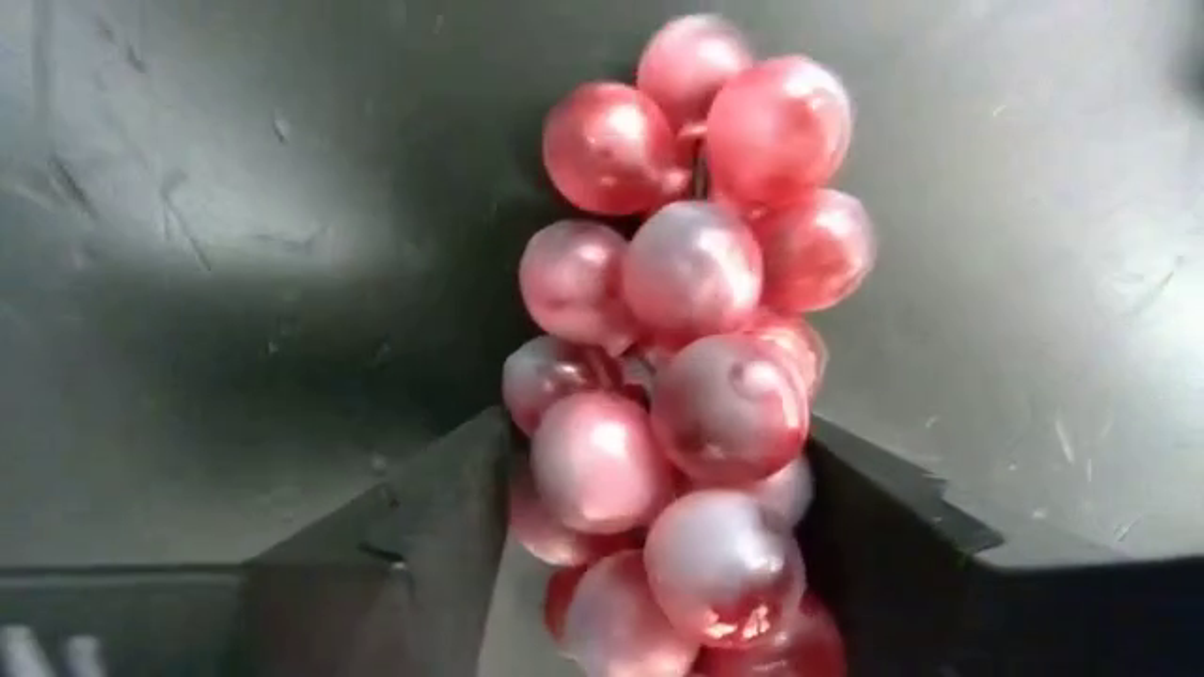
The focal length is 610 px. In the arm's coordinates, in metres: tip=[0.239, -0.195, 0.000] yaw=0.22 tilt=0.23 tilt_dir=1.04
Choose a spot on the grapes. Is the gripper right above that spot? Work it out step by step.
Grapes: pixel (685, 333)
Where the gripper would land: (657, 435)
Gap right in the image ≈ -0.002 m
Gap up in the image ≈ 0.023 m
Image right, in the arm's axes = (cos(yaw), sin(yaw)) = (cos(0.22), sin(0.22)) = (0.976, 0.218)
Image up, in the arm's axes = (-sin(yaw), cos(yaw)) = (-0.218, 0.976)
Move = gap right × image right + gap up × image up = -0.002 × (0.976, 0.218) + 0.023 × (-0.218, 0.976) = (-0.007, 0.022) m
Target = tip + move = (0.239, -0.195) + (-0.007, 0.022) = (0.232, -0.173) m
Length of the move = √((-0.007)² + 0.022²) = 0.023 m
Lined up (within 0.02 m)? 0.023 ≥ 0.02, so no
